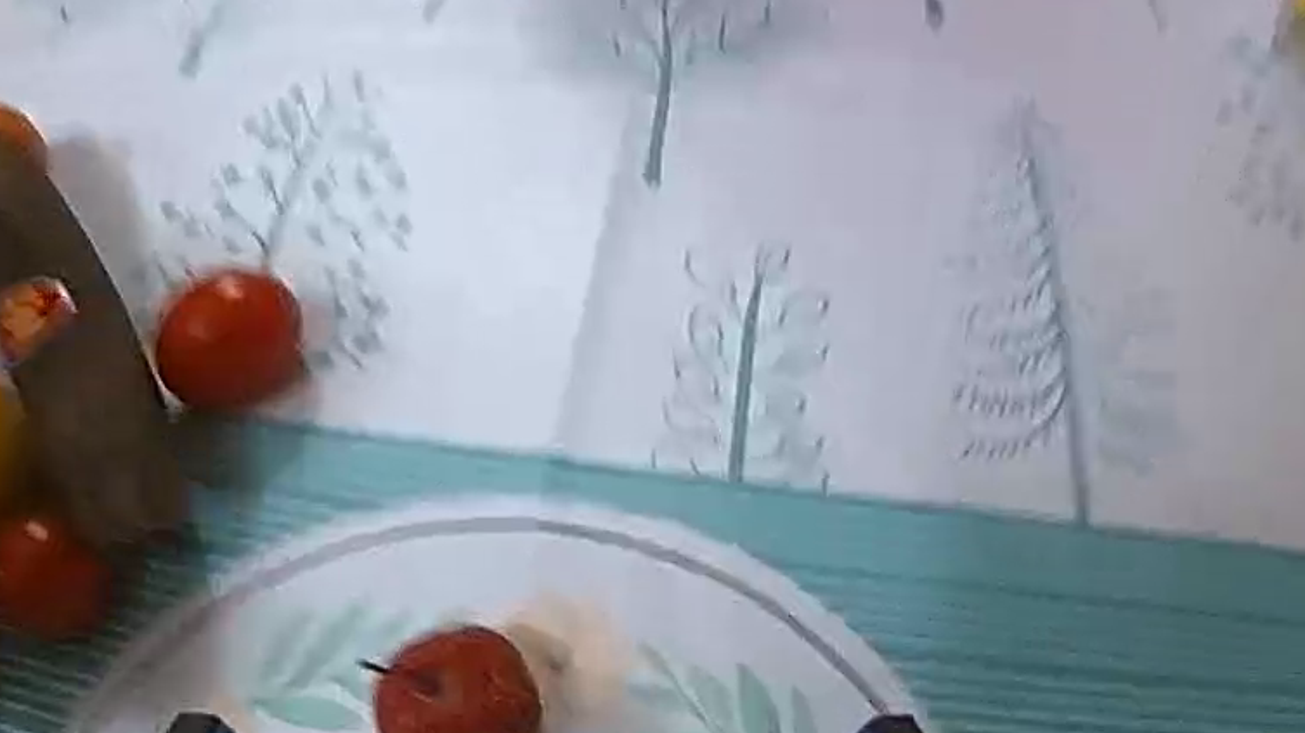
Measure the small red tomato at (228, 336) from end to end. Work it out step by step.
Actual size ≈ 3.2 cm
Edges: (228, 271), (228, 409)
Apparent size = 409 - 271 = 138 px
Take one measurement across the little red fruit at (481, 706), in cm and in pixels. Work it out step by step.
Actual size ≈ 3.0 cm
Edges: (378, 732), (538, 692)
Apparent size = sqrt((538 - 378)^2 + (732 - 692)^2) = 165 px
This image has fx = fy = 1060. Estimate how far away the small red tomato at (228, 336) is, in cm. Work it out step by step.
Depth = focal length * actual size / apparent size = 1060 * 3.2 / 138 = 24.6 cm
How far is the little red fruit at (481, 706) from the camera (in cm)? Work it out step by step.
Depth = focal length * actual size / apparent size = 1060 * 3.0 / 165 = 19.3 cm
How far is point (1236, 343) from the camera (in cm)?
23.5
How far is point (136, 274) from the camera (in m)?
0.280
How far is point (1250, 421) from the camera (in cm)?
22.2
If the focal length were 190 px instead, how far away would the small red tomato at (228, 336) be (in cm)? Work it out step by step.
Depth = focal length * actual size / apparent size = 190 * 3.2 / 138 = 4.4 cm
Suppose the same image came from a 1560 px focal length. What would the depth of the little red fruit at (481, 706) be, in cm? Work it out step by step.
Depth = focal length * actual size / apparent size = 1560 * 3.0 / 165 = 28.4 cm
